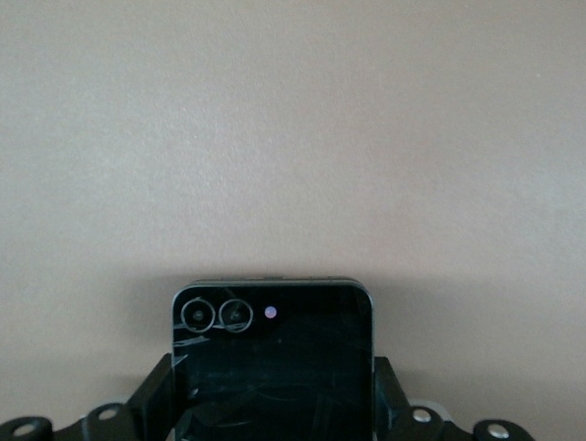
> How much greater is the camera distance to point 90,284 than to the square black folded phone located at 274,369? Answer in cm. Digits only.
3.2
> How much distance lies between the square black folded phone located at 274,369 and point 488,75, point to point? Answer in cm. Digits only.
16.5
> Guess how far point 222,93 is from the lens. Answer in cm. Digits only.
17.1
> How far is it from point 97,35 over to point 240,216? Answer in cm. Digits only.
10.0
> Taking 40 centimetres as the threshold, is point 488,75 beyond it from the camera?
No
